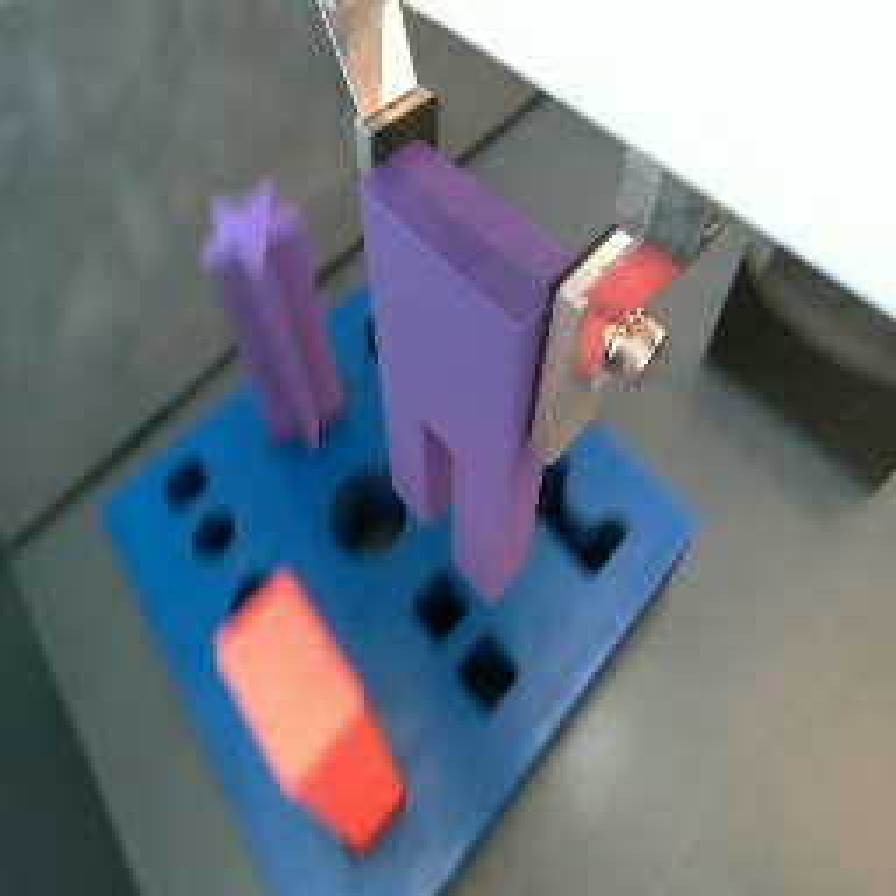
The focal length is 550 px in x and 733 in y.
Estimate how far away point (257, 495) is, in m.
0.299
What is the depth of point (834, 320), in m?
0.384
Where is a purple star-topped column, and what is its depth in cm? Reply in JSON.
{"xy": [257, 260], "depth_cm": 22.9}
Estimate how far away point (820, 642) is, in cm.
29.7
